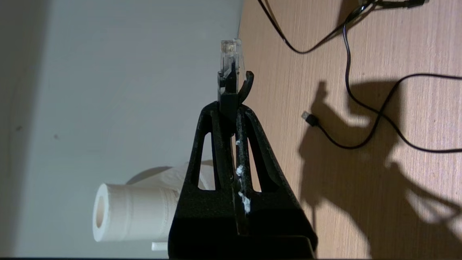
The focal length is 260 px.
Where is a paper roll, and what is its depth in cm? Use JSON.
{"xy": [134, 209], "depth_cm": 33.8}
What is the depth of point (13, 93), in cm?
34.6
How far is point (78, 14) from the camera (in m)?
0.39
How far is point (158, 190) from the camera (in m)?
0.38
